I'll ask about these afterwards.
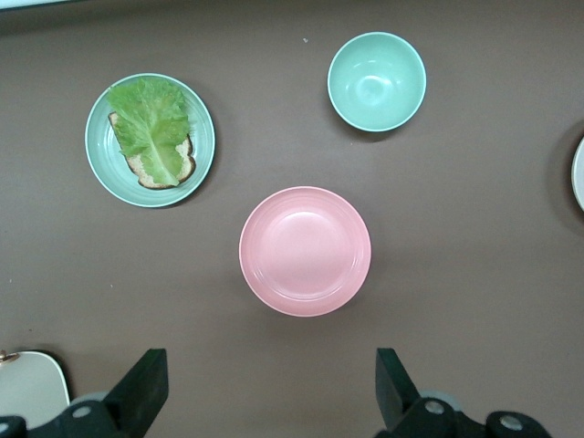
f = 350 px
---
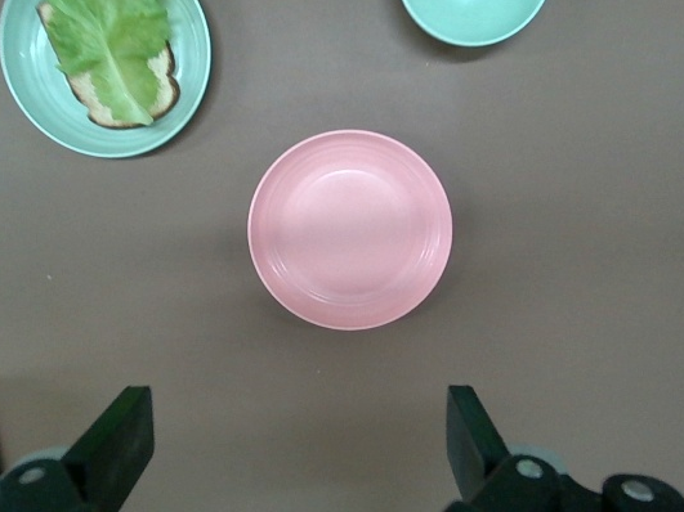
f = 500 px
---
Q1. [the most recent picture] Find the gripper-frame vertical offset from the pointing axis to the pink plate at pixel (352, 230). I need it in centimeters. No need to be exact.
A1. up: 1 cm

